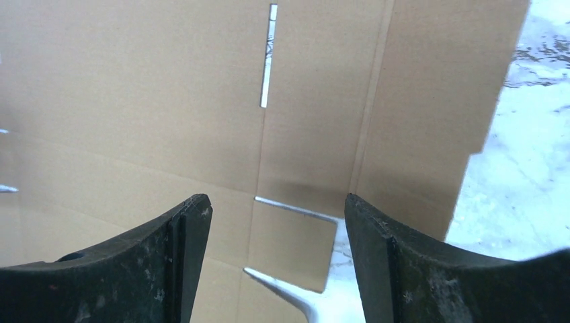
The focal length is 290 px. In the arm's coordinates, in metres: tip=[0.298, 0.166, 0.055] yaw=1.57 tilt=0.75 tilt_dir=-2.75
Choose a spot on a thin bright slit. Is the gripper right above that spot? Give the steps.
Thin bright slit: at (269, 33)
Going straight down, the gripper lands at: (300, 181)
Error right in the image ≈ -0.018 m
Error up in the image ≈ 0.090 m
Image right, in the arm's axes = (cos(yaw), sin(yaw)) = (cos(1.57), sin(1.57)) = (0.001, 1.000)
Image up, in the arm's axes = (-sin(yaw), cos(yaw)) = (-1.000, 0.001)
Move = error right × image right + error up × image up = -0.018 × (0.001, 1.000) + 0.090 × (-1.000, 0.001) = (-0.090, -0.018) m
Goal = tip + move = (0.298, 0.166) + (-0.090, -0.018) = (0.208, 0.148) m
Distance to move = √((-0.090)² + (-0.018)²) = 0.092 m
Lined up (within 0.02 m)? 0.092 ≥ 0.02, so no
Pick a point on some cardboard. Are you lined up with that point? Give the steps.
Cardboard: at (135, 119)
Going straight down, the gripper lands at: (300, 181)
Error right in the image ≈ -0.130 m
Error up in the image ≈ 0.039 m
Image right, in the arm's axes = (cos(yaw), sin(yaw)) = (cos(1.57), sin(1.57)) = (0.001, 1.000)
Image up, in the arm's axes = (-sin(yaw), cos(yaw)) = (-1.000, 0.001)
Move = error right × image right + error up × image up = -0.130 × (0.001, 1.000) + 0.039 × (-1.000, 0.001) = (-0.039, -0.130) m
Goal = tip + move = (0.298, 0.166) + (-0.039, -0.130) = (0.259, 0.036) m
Distance to move = √((-0.039)² + (-0.130)²) = 0.136 m
Lined up (within 0.02 m)? 0.136 ≥ 0.02, so no
